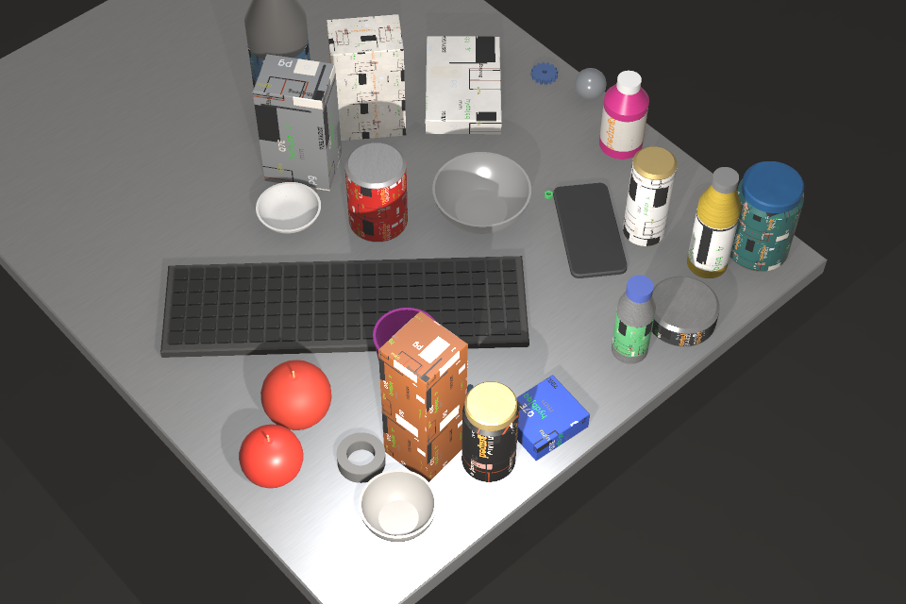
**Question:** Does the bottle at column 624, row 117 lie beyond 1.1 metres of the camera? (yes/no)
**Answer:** Yes.

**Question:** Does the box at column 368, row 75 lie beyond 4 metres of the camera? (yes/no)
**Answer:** No.

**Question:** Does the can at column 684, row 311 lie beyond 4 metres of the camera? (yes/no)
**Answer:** No.

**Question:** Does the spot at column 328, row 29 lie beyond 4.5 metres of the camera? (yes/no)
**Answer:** No.

